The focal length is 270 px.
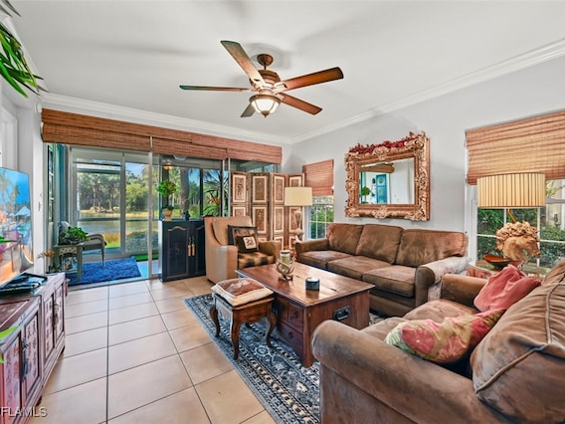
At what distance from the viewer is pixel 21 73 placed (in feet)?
2.77

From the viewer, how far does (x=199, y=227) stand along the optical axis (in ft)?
14.9

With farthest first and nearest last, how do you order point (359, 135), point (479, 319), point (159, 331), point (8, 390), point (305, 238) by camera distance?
1. point (305, 238)
2. point (359, 135)
3. point (159, 331)
4. point (8, 390)
5. point (479, 319)

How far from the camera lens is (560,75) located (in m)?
2.28

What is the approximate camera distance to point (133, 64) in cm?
282

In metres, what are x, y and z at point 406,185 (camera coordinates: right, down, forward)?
(1.72, -0.36, 3.60)

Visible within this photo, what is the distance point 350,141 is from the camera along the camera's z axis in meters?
4.41

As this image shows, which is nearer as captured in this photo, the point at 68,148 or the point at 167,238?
the point at 167,238

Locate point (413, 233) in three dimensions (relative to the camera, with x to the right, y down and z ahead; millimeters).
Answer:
(1666, 272, 3308)

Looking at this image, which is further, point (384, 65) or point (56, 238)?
point (56, 238)

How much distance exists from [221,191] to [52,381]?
3.56 metres

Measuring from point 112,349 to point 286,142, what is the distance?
15.1ft

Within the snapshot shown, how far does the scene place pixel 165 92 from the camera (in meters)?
3.49

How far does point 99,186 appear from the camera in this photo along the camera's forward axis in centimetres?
616

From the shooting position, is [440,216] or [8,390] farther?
[440,216]

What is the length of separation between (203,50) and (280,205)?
3183mm

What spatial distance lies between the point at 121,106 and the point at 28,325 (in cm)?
343

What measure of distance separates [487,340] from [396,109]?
3533 mm

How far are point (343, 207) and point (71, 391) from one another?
152 inches

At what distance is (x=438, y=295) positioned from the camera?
2.48m

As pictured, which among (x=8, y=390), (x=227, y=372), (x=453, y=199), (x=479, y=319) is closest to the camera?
(x=479, y=319)

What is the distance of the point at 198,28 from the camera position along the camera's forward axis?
220 cm

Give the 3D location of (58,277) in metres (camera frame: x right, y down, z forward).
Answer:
(-1.70, 0.49, 2.13)
